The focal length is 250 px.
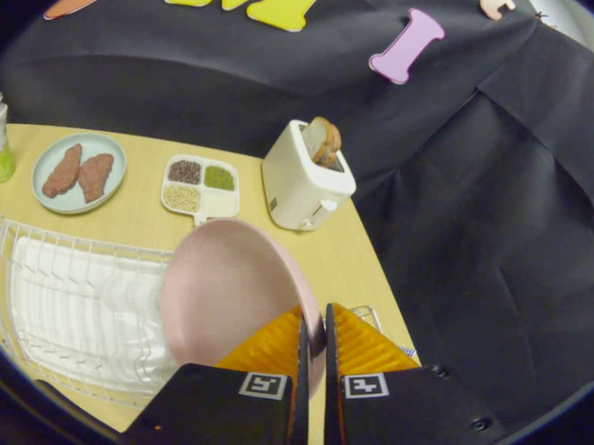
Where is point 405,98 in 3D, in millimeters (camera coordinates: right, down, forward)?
(337, -451, 637)

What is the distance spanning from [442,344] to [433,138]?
38.43 inches

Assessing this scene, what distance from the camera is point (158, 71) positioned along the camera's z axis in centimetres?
38.0

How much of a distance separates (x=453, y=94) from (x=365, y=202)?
0.692 m

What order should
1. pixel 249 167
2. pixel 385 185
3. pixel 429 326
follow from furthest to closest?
pixel 385 185 > pixel 429 326 > pixel 249 167

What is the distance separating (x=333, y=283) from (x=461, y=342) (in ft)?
2.322

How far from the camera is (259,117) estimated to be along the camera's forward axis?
60.6cm

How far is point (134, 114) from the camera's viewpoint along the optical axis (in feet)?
1.488

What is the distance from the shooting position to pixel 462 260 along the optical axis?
0.746 meters

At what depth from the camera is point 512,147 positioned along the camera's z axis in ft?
1.852

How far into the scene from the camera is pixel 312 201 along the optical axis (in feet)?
1.552

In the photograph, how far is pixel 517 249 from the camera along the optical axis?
57.2 cm

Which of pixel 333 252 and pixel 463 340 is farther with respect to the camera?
pixel 463 340

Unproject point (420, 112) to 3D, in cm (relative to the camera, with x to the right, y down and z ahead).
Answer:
(41.9, -43.6, 69.8)

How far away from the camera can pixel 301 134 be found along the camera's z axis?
0.505m

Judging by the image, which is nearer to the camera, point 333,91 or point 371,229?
point 333,91

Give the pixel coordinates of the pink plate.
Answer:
(225, 290)

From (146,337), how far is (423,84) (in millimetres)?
977
